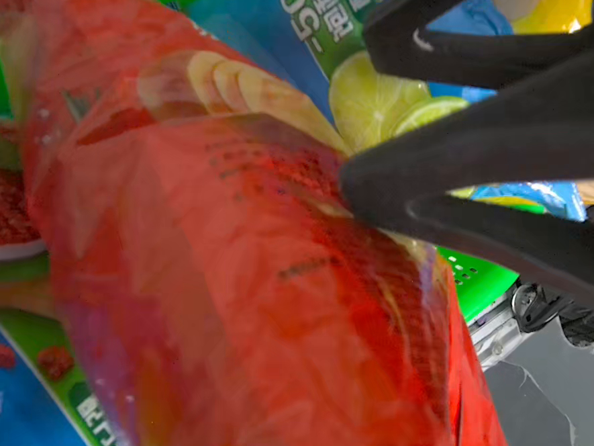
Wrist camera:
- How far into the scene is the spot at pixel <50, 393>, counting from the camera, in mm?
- 134 mm.
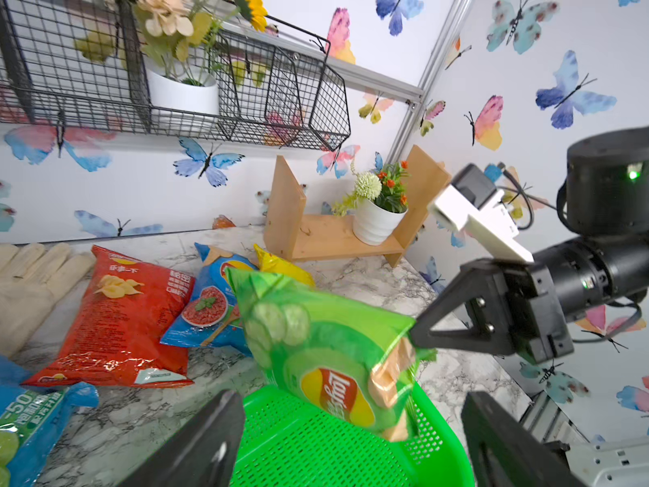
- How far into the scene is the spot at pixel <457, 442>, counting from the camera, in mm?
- 391 mm.
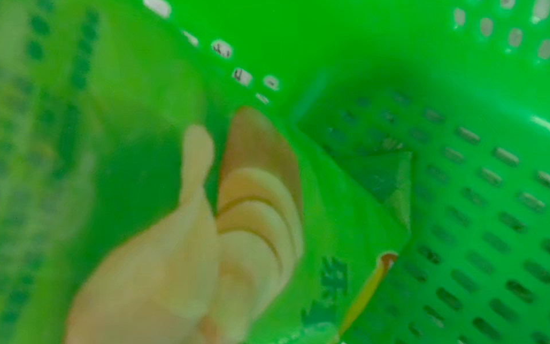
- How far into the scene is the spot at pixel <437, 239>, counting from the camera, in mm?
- 126 mm.
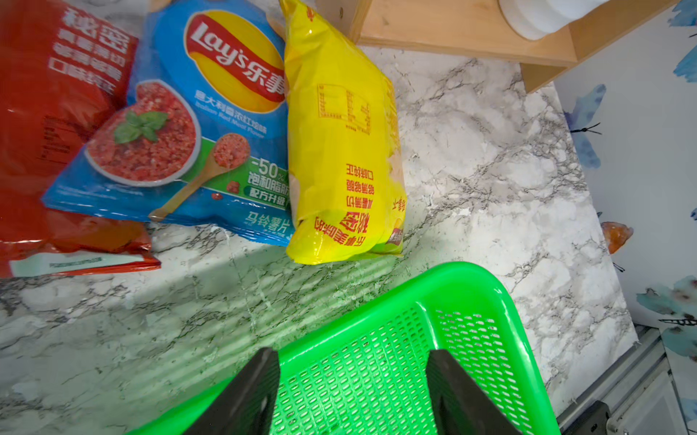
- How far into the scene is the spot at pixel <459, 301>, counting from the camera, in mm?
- 250 mm.
